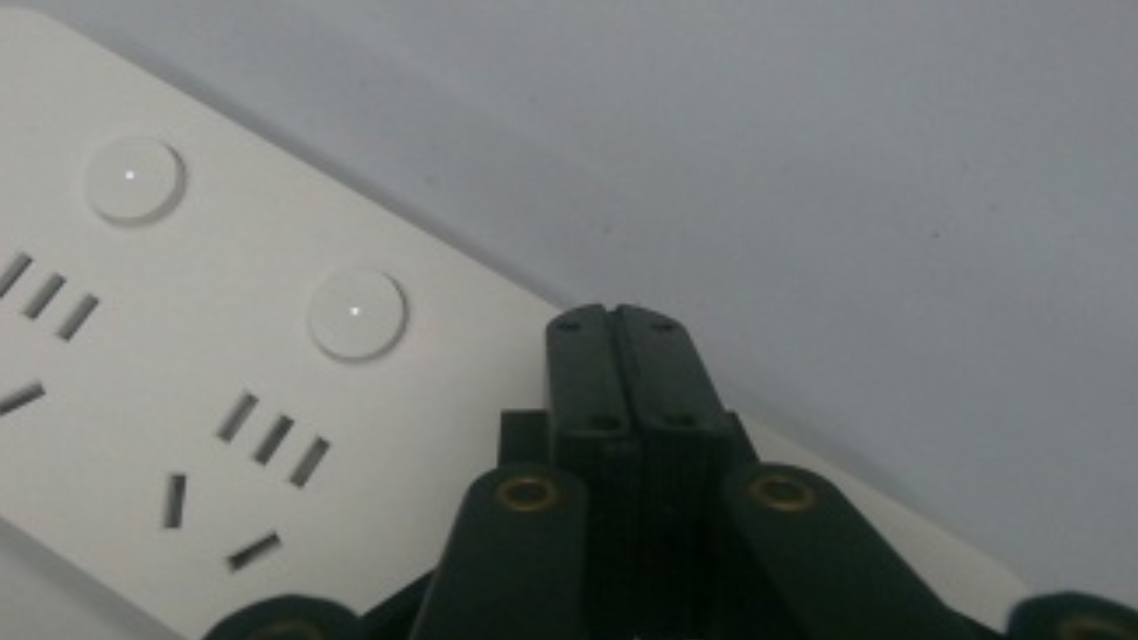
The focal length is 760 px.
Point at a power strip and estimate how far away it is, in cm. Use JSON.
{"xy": [145, 330], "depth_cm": 11.1}
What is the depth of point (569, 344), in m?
0.09
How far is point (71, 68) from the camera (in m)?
0.12
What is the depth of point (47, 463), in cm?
10.6
